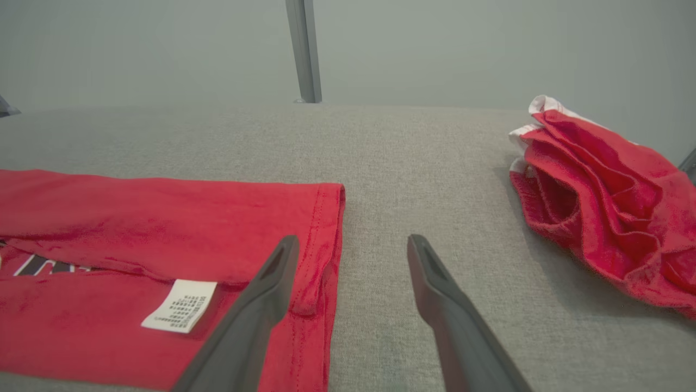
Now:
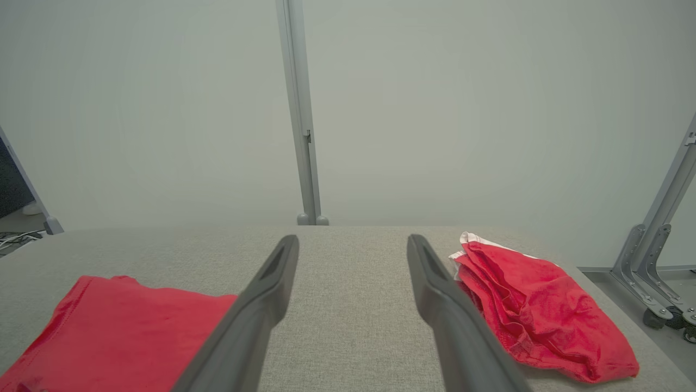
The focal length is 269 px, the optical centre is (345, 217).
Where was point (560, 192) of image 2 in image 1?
[633, 80]
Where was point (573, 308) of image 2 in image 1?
[694, 218]
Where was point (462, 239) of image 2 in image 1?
[532, 108]
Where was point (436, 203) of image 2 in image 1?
[470, 87]
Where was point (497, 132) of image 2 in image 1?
out of view
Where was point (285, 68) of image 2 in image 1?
out of view
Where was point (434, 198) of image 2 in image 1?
[469, 80]
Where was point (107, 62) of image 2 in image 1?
out of view
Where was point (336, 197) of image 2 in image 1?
[341, 76]
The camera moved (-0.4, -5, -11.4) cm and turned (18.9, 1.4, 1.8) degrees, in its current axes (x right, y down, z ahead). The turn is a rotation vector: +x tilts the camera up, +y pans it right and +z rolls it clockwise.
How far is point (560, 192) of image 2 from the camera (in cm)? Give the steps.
Match in image 1: (633, 80)
Lens distortion: too large to triangulate
Depth ~ 73.7 cm
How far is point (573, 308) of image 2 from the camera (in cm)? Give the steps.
Match in image 1: (694, 218)
Lens distortion: too large to triangulate
Depth ~ 28.6 cm
